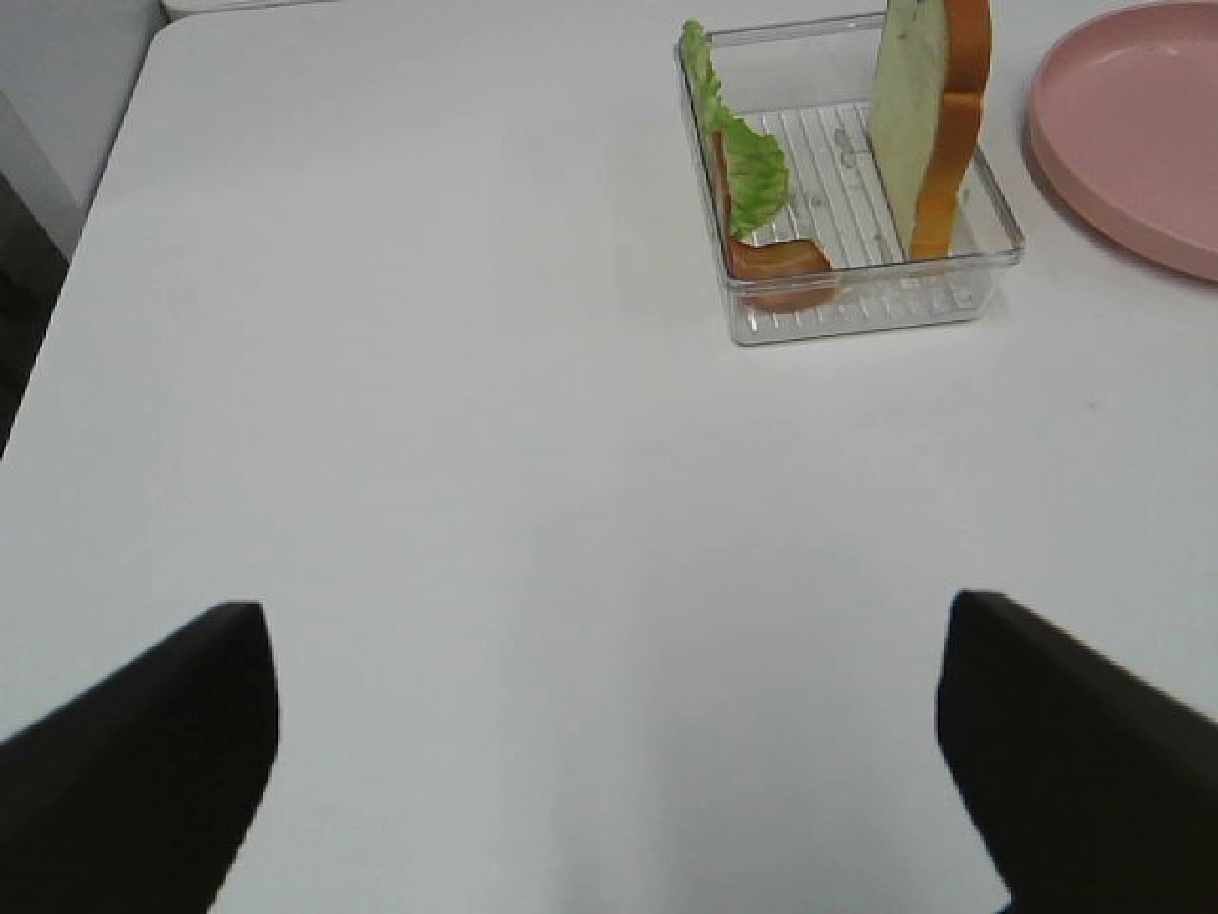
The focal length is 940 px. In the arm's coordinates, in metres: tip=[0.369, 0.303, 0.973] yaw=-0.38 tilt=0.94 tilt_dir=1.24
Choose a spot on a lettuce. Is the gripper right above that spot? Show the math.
Lettuce: at (754, 162)
Where the gripper would land: (633, 890)
Error right in the image ≈ 0.072 m
Error up in the image ≈ 0.359 m
Image right, in the arm's axes = (cos(yaw), sin(yaw)) = (cos(-0.38), sin(-0.38)) = (0.929, -0.371)
Image up, in the arm's axes = (-sin(yaw), cos(yaw)) = (0.371, 0.929)
Move = error right * image right + error up * image up = 0.072 * (0.929, -0.371) + 0.359 * (0.371, 0.929) = (0.200, 0.307) m
Goal = tip + move = (0.369, 0.303) + (0.200, 0.307) = (0.569, 0.610) m
Distance to move = sqrt(0.200^2 + 0.307^2) = 0.366 m
Lined up (within 0.02 m)? 0.366 >= 0.02, so no
